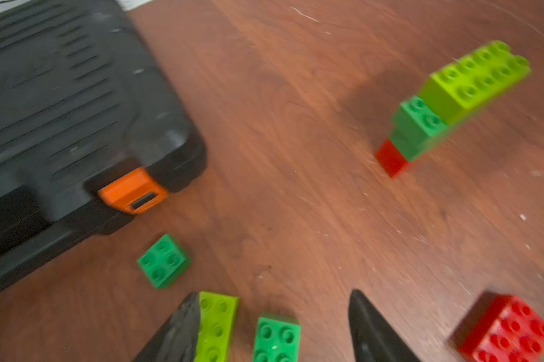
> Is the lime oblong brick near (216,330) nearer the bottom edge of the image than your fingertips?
yes
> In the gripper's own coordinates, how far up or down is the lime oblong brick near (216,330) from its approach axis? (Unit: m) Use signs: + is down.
0.112
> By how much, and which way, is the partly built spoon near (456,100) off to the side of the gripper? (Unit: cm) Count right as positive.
12.3
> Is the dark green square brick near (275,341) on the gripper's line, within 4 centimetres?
no
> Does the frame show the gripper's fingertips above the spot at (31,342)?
yes
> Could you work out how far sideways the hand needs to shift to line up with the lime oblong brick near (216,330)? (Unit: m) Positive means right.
-0.049
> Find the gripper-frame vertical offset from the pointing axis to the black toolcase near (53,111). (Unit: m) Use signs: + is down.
-0.031
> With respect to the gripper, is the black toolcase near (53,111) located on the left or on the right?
left
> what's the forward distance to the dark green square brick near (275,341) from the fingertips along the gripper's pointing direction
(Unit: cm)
3.7
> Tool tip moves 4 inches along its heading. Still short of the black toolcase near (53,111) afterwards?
yes
